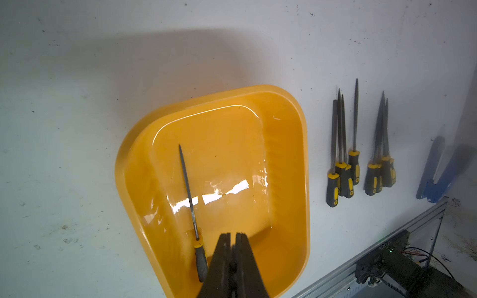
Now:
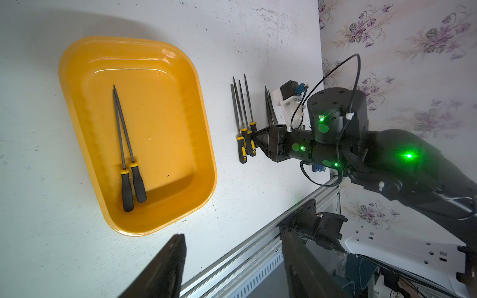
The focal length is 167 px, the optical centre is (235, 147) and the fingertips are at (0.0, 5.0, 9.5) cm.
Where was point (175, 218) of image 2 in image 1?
out of view
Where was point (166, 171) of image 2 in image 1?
[239, 230]
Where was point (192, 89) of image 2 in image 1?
[292, 136]
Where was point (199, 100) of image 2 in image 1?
[302, 152]
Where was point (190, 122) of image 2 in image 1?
[276, 171]
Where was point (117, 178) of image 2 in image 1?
[191, 246]
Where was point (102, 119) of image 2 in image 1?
[172, 181]
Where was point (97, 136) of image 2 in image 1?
[165, 207]
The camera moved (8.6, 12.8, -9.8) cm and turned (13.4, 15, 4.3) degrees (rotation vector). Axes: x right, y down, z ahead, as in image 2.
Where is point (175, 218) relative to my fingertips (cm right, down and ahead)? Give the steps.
Match in image 1: out of view, so can't triangulate
Depth ≈ 26.0 cm
Right of the camera ≈ -9.3 cm
Down from the camera ≈ 10.3 cm
From the fingertips = (right, down, depth) − fingertips = (-9.3, 10.3, 26.0) − (0.0, 5.0, 9.5) = (-9.3, 5.3, 16.5) cm
Is that point where the fingertips would close? no
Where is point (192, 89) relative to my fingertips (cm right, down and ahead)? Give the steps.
Match in image 1: (292, 136)
Lens distortion: small
With the camera's turn undone = (292, 136) rotated by (-13.4, -15, -4.3) degrees = (247, 173)
Disparity in y = 173 − 89 = 84 px
Pixels from centre = 173 − 147 = 26 px
Depth = (focal length × move down − pixels from centre × move ahead) ÷ disparity = (167 × 12.8 − 26 × (-9.8)) ÷ 84 = (2137.6 − (-254.8)) ÷ 84 = 2392.4 ÷ 84 = 28.5 cm
Right of the camera ≈ -7.3 cm
Down from the camera ≈ -9.3 cm
From the fingertips = (right, down, depth) − fingertips = (-7.3, -9.3, 28.5) − (0.0, 5.0, 9.5) = (-7.3, -14.3, 19.0) cm
Is that point where the fingertips would close? no
